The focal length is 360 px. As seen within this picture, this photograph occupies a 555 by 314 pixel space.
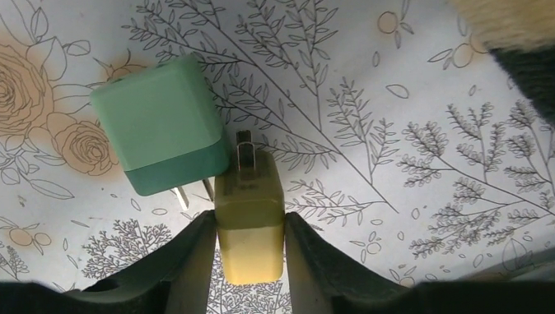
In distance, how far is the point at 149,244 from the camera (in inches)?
7.15

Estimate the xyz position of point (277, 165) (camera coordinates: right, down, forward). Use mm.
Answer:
(0, 4, 169)

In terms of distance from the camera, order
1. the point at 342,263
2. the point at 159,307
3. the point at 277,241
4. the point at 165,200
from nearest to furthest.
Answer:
the point at 159,307 < the point at 342,263 < the point at 277,241 < the point at 165,200

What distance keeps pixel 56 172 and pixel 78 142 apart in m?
0.020

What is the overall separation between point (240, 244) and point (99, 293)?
7.7cm

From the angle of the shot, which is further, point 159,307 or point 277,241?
point 277,241

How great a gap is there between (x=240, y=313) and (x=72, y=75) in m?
0.159

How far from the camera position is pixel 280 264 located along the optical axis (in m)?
0.145

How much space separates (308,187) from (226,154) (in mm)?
52

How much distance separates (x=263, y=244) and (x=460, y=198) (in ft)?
0.371

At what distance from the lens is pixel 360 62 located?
152mm

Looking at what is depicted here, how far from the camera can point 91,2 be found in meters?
0.132

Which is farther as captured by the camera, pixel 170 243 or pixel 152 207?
pixel 152 207

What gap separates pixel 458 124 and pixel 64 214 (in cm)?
19.5

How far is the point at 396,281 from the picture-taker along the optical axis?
0.690ft

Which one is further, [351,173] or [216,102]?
[351,173]

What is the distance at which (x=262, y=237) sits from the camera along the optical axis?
13.6 centimetres

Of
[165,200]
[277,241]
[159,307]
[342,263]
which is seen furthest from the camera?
[165,200]

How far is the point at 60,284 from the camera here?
188mm

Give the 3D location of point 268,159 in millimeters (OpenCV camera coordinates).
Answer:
(-4, 1, 151)

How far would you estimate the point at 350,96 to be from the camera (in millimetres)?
158

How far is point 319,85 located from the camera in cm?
15.5

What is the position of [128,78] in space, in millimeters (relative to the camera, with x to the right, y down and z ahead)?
(-54, -28, 125)
